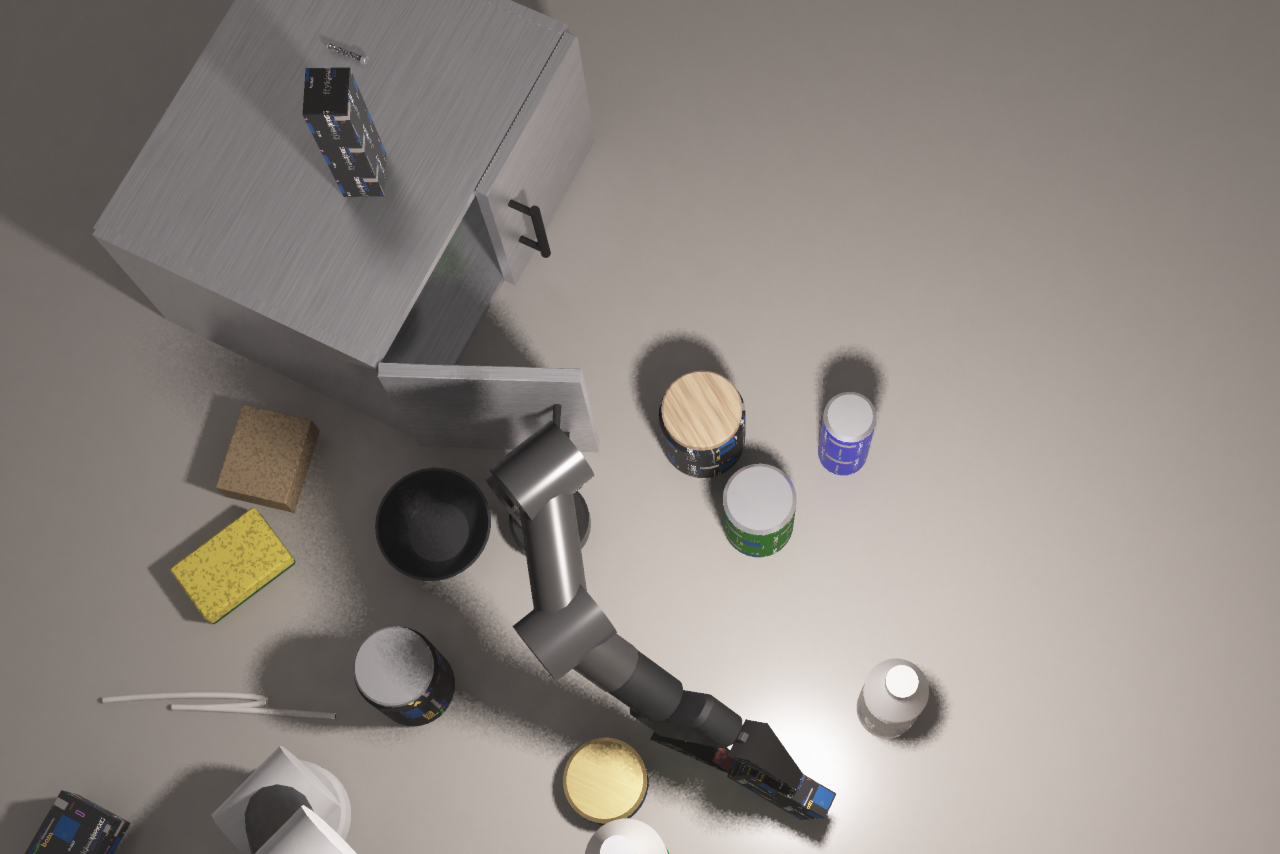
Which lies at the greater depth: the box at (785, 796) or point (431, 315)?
point (431, 315)
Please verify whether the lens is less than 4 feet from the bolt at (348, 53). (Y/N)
N
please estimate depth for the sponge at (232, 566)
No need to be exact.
6 feet
